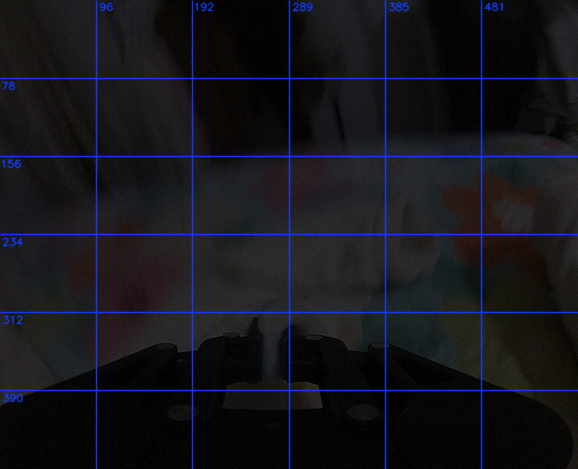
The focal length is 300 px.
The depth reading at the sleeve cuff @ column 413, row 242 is 9.5 inches.
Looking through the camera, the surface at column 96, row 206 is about 23.4 inches away.
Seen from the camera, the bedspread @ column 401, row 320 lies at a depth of 8.5 inches.
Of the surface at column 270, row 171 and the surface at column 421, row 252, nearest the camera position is the surface at column 421, row 252.
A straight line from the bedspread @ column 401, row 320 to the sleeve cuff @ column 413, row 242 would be 2.6 inches long.
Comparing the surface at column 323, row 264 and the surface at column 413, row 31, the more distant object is the surface at column 413, row 31.
